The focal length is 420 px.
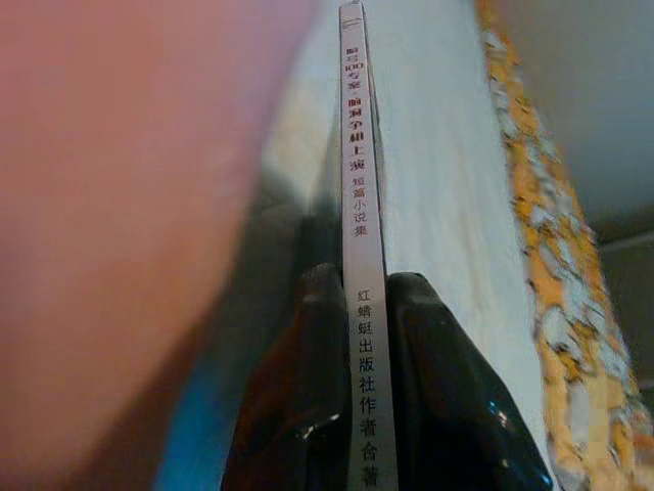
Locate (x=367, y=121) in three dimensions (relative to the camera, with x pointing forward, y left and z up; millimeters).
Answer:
(116, -10, 34)

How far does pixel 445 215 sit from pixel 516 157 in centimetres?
47.1

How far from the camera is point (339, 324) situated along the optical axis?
7.1 centimetres

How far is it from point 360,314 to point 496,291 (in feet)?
1.431

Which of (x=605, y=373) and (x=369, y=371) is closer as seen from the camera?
(x=369, y=371)

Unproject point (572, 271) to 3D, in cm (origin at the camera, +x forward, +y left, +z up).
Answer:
(77.6, -45.3, -5.0)

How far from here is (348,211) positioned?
0.100 metres

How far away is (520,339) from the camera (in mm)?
504

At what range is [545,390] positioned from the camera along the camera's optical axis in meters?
0.527

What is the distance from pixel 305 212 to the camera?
0.174 metres

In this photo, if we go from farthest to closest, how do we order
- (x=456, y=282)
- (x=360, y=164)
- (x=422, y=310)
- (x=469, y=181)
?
(x=469, y=181), (x=456, y=282), (x=360, y=164), (x=422, y=310)

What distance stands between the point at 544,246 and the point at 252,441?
2.473ft

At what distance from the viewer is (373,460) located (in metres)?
0.068

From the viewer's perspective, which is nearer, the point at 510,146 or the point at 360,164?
the point at 360,164

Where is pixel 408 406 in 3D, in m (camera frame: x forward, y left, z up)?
(0.065, -0.012, -0.025)

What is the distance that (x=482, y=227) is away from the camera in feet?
1.673

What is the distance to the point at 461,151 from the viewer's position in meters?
0.527

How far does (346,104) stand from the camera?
0.397 feet

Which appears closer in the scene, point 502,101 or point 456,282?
point 456,282

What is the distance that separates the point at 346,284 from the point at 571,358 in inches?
26.61

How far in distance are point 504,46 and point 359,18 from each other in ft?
3.014

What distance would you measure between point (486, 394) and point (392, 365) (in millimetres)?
18

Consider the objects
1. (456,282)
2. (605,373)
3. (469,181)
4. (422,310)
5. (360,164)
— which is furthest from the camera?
(605,373)
